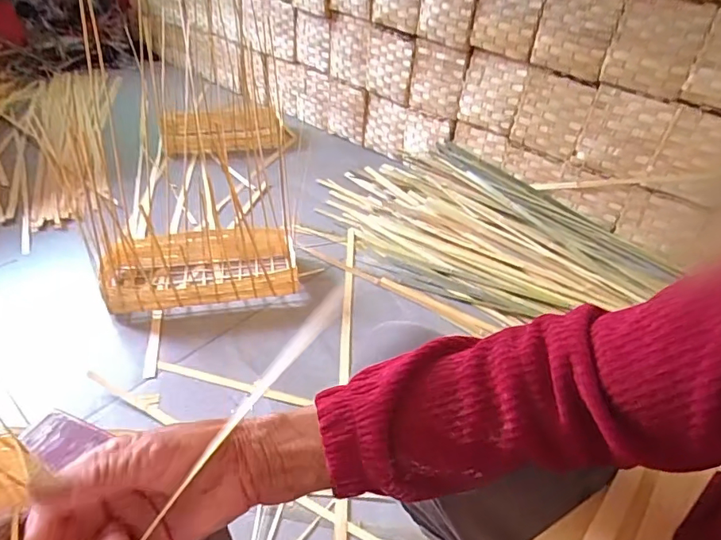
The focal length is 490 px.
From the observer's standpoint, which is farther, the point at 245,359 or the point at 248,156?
the point at 248,156

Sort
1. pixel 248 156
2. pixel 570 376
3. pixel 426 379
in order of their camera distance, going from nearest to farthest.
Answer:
pixel 570 376
pixel 426 379
pixel 248 156

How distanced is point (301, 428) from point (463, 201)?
1175mm

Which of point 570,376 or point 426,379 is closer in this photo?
point 570,376

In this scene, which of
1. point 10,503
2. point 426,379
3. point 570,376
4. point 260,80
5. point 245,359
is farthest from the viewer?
point 260,80

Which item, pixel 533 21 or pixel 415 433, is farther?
pixel 533 21

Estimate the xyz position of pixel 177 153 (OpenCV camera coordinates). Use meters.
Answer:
(-0.637, -0.405, 1.701)

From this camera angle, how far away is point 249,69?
6.369ft

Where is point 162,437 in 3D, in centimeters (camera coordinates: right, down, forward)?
(-11.8, 10.0, 29.1)

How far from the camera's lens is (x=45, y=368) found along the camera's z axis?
3.209 ft

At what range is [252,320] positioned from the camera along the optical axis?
1115mm

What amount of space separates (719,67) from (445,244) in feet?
2.30

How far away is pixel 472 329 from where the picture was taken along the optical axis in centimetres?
111.9

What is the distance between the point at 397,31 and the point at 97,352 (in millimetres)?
1214

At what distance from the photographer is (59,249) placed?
122.4 cm

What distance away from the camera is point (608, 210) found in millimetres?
1278

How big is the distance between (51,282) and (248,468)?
104.4 cm

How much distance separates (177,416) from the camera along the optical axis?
36.02 inches

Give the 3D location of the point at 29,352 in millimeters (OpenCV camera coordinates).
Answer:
(-683, 170, 1009)

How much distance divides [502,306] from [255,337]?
577 millimetres

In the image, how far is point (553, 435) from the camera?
298 mm

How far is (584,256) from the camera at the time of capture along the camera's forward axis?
4.012 feet

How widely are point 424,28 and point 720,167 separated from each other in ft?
2.76
